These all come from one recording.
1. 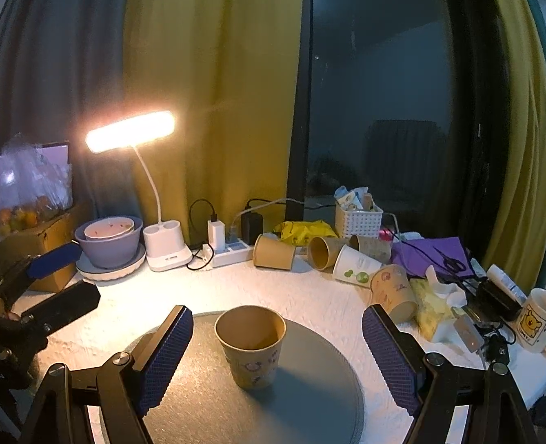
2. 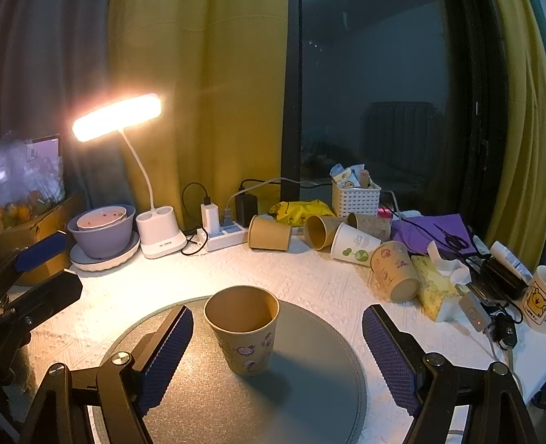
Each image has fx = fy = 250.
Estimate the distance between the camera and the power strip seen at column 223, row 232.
53 centimetres.

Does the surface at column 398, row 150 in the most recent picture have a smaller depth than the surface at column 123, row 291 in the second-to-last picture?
Nope.

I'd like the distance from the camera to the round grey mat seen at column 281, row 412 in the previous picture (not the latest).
21 centimetres.

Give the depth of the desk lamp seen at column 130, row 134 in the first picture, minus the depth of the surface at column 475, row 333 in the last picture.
10 centimetres.

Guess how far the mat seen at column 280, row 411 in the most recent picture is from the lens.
19 centimetres.

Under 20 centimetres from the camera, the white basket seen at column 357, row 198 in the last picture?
Nope.

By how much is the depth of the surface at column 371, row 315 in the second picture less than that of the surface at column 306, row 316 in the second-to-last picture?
28 centimetres.

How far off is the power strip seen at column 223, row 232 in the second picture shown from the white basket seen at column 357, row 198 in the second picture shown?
30 centimetres.

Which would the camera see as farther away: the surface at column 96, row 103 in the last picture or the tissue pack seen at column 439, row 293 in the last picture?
The surface at column 96, row 103 in the last picture.

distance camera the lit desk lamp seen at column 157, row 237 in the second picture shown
51 centimetres.

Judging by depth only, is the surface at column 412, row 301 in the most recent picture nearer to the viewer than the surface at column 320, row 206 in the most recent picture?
Yep.

